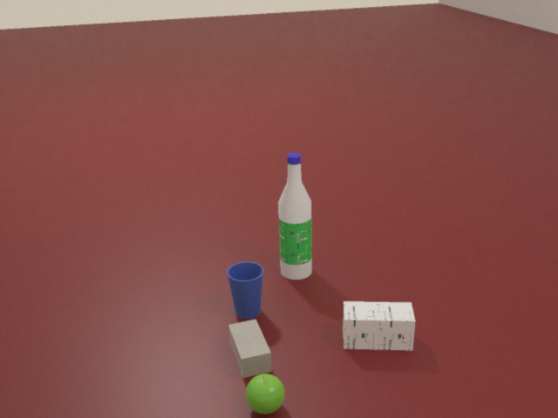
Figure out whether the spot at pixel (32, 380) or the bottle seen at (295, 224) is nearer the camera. spot at pixel (32, 380)
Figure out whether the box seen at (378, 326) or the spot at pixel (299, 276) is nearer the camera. box seen at (378, 326)
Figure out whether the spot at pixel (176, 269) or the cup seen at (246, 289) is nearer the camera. cup seen at (246, 289)
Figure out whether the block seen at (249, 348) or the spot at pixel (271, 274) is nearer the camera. block seen at (249, 348)
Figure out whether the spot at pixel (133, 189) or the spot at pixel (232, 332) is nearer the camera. spot at pixel (232, 332)
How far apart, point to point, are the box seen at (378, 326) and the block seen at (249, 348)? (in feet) 0.8
